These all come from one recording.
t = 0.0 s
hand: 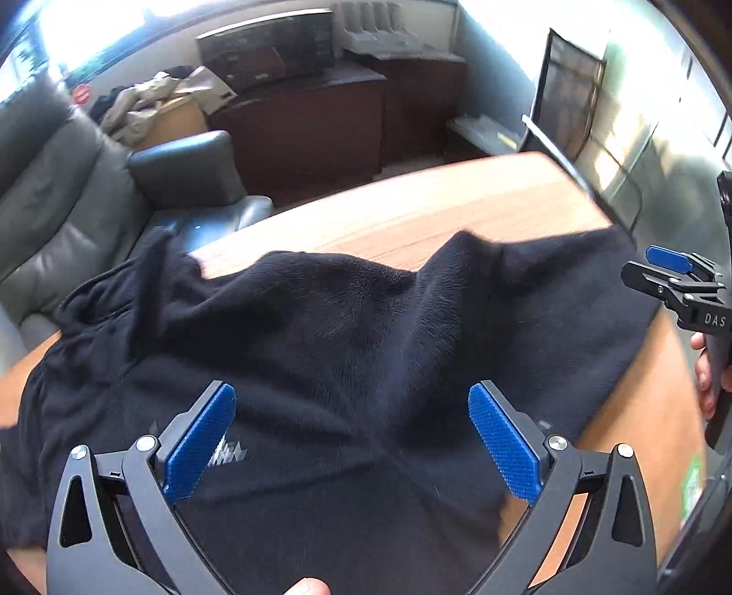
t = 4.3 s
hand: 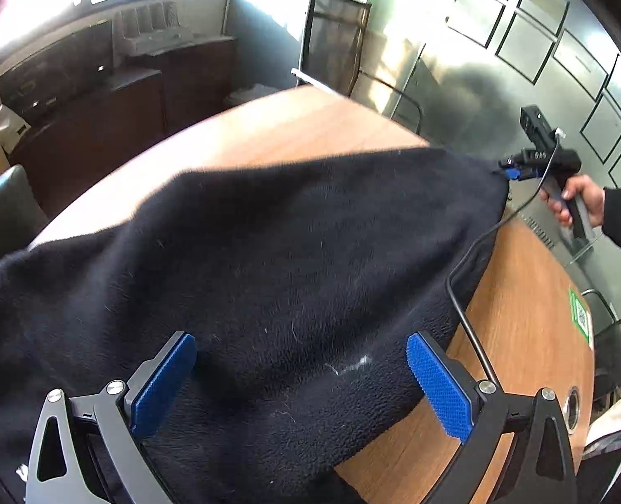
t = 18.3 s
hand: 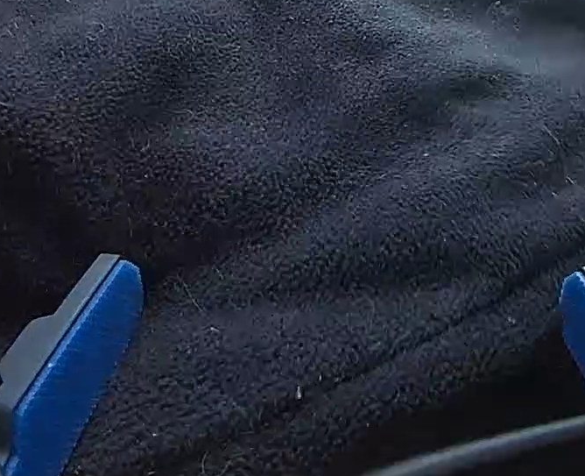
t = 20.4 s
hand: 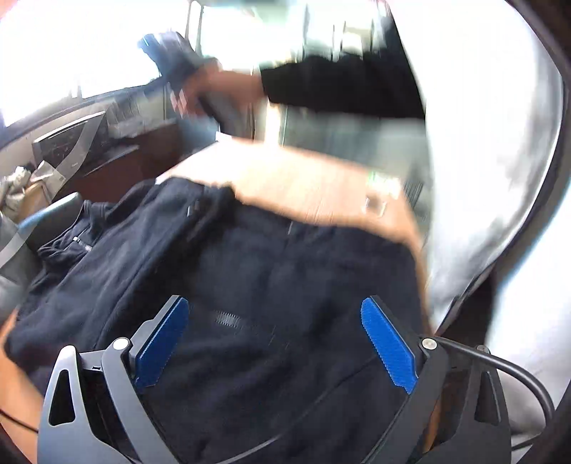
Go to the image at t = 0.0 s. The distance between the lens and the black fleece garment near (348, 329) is 218 millimeters.
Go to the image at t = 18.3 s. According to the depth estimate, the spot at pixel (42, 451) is 77 millimeters from the camera.
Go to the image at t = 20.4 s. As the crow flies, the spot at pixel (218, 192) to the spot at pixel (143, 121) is 1603 millimeters.
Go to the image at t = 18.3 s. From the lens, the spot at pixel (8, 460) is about 67 millimeters away.
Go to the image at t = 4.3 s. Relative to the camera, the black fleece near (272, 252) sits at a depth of 150 millimeters.
